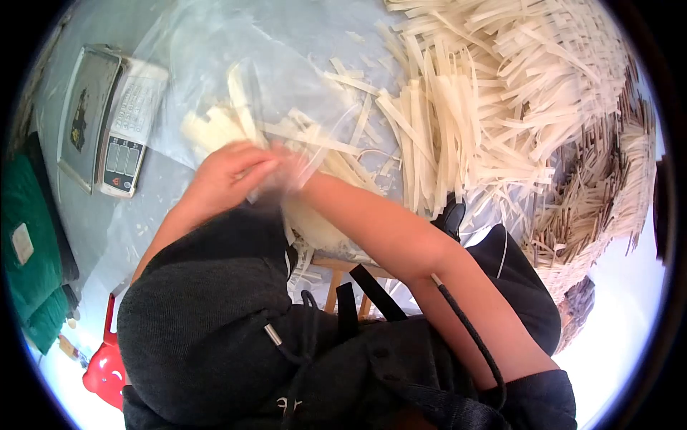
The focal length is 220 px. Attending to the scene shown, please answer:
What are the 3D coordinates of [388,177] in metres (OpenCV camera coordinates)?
(0.124, -0.079, 0.511)

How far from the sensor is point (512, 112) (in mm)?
380

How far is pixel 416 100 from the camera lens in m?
0.40

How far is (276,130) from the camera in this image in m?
0.40

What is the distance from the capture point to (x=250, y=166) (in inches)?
9.84

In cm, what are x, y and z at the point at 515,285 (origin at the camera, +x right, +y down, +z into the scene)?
(36.3, 15.0, 31.3)

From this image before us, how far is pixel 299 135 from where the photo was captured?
399 millimetres

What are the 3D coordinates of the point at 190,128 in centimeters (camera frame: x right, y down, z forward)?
(-24.7, -14.0, 29.3)

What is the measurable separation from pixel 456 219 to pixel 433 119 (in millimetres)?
280

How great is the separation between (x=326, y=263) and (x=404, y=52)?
0.55 metres

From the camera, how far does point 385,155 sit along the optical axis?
1.562ft

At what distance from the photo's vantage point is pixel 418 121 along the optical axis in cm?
43.1

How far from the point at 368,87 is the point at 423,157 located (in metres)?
0.20

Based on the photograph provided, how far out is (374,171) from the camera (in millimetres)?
500

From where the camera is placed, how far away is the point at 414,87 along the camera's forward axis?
0.38 metres

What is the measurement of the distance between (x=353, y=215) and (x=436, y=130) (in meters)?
0.34

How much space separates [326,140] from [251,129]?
15.7 cm
